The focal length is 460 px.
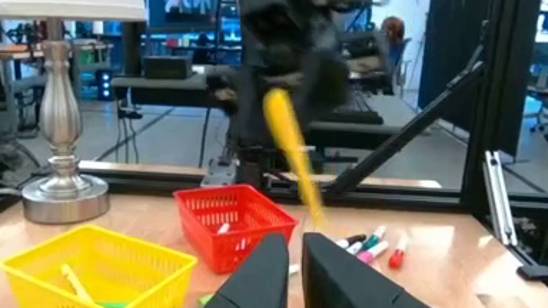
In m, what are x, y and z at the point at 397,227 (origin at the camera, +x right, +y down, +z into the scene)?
(0.185, 0.111, 0.713)

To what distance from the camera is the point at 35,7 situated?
1.799ft

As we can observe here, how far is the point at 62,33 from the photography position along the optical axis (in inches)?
25.33

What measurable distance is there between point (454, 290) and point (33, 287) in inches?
17.54

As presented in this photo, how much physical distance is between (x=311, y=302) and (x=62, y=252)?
0.452 metres

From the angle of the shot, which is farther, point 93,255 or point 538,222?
point 538,222

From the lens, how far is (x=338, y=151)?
1.163m

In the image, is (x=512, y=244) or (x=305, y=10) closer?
(x=305, y=10)

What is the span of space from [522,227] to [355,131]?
0.435 meters

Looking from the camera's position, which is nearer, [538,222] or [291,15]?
[291,15]

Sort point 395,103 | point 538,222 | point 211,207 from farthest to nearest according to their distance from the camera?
point 395,103 > point 538,222 > point 211,207

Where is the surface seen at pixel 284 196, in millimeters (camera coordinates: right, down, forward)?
(15, 73, 785)

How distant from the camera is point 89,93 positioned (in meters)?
5.072

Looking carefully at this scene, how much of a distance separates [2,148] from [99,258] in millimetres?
2864

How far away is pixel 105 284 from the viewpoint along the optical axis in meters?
0.490

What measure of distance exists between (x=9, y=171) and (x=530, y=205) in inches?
100.63

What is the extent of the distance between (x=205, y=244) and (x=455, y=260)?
32.7 centimetres

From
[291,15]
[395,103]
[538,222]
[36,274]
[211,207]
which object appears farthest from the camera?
[395,103]

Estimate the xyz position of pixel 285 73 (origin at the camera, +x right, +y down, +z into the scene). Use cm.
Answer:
(0.9, -7.0, 41.1)

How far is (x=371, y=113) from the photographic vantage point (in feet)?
3.818

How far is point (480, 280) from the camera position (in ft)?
1.858

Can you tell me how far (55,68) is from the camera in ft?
2.115

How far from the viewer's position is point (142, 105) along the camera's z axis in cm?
125.1
